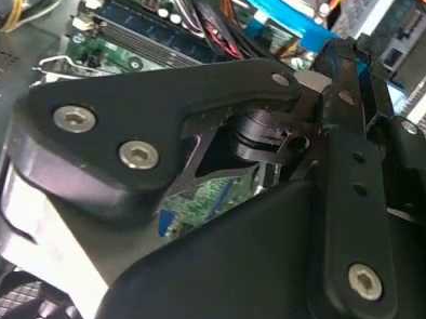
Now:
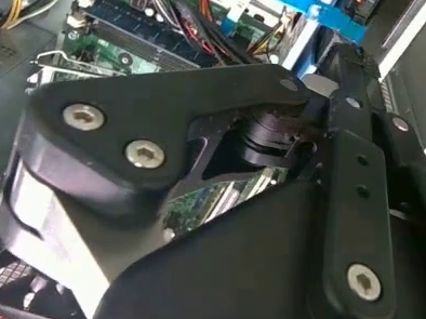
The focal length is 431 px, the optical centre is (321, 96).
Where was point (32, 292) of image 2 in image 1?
[41, 317]
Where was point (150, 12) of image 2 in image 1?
[164, 13]
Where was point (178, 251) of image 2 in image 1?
on the gripper
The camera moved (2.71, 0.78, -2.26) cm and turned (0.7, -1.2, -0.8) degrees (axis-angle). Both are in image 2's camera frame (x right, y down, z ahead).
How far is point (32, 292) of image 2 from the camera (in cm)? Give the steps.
Match in image 1: (41, 317)
Lens distortion: too large to triangulate
Estimated depth ≈ 32.5 cm
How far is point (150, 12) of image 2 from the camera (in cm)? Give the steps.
Match in image 1: (164, 13)
Lens distortion: small
Corrected for the turn = (164, 13) rotated by (-0.7, 1.2, 0.8) degrees = (176, 17)
Disparity in x = 176 − 150 = 26 px
Pixels from centre = 176 − 321 = -145 px
Depth = (focal length × move right − pixels from centre × move ahead) ÷ disparity = (431 × 2.71 − (-145) × (-2.26)) ÷ 26 = (1168.01 − 327.7) ÷ 26 = 840.31 ÷ 26 = 32.3 cm
